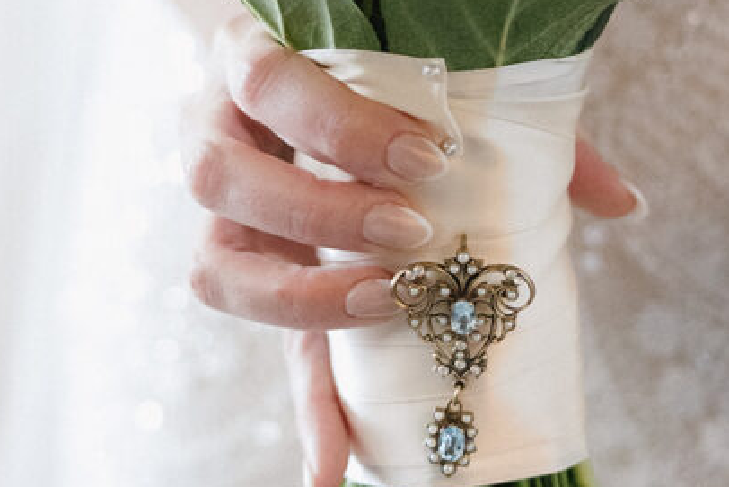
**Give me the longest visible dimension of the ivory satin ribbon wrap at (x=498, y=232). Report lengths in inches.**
I make the ivory satin ribbon wrap at (x=498, y=232) about 5in.

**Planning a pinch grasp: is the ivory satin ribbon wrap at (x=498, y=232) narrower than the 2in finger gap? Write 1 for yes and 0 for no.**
0

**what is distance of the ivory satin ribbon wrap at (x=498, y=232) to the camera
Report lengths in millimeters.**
The depth is 678mm.

